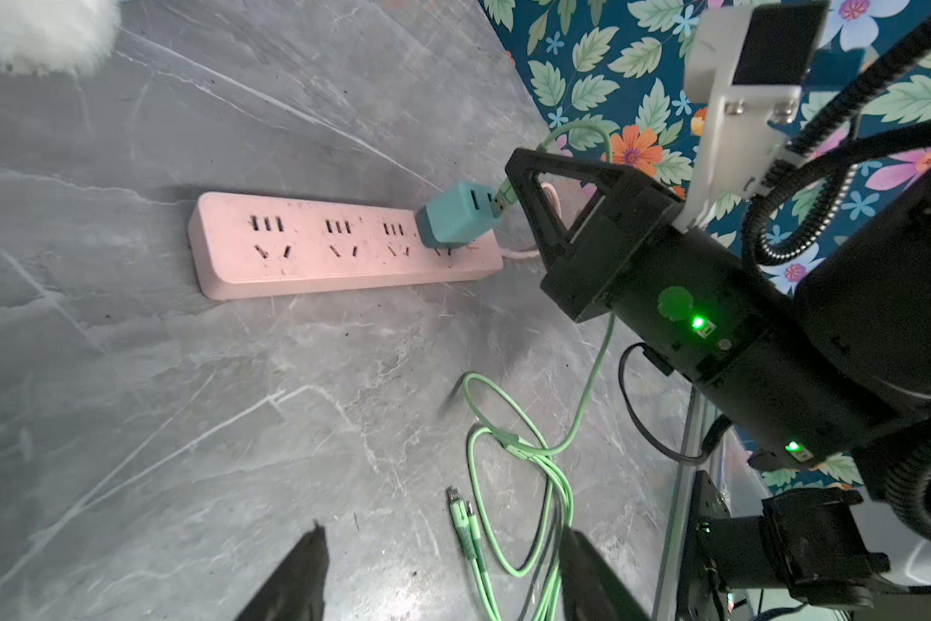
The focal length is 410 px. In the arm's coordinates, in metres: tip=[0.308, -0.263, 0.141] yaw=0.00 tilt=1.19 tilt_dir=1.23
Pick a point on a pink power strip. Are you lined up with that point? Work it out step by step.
Pink power strip: at (270, 246)
Spot straight below the gripper: (255, 584)
Error right in the image ≈ -0.039 m (measured in the arm's xy plane; from this camera angle, the point appears right of the landing spot)
Error up in the image ≈ 0.134 m
Image right, in the arm's axes = (cos(yaw), sin(yaw)) = (cos(0.00), sin(0.00)) = (1.000, 0.000)
Image up, in the arm's axes = (-sin(yaw), cos(yaw)) = (0.000, 1.000)
Move = error right · image right + error up · image up = -0.039 · (1.000, 0.000) + 0.134 · (0.000, 1.000) = (-0.039, 0.134) m
New position = tip + move = (0.308, -0.263) + (-0.039, 0.134) = (0.269, -0.129) m
Length of the move = √((-0.039)² + 0.134²) = 0.140 m
Lined up (within 0.02 m)? 0.140 ≥ 0.02, so no
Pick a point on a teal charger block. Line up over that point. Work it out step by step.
Teal charger block: at (455, 218)
Spot straight below the gripper: (255, 584)
Error right in the image ≈ 0.056 m
Error up in the image ≈ 0.191 m
Image right, in the arm's axes = (cos(yaw), sin(yaw)) = (cos(0.00), sin(0.00)) = (1.000, 0.000)
Image up, in the arm's axes = (-sin(yaw), cos(yaw)) = (0.000, 1.000)
Move = error right · image right + error up · image up = 0.056 · (1.000, 0.000) + 0.191 · (0.000, 1.000) = (0.056, 0.191) m
New position = tip + move = (0.308, -0.263) + (0.056, 0.191) = (0.364, -0.072) m
Length of the move = √(0.056² + 0.191²) = 0.199 m
Lined up to begin with (within 0.02 m)? 0.199 ≥ 0.02, so no
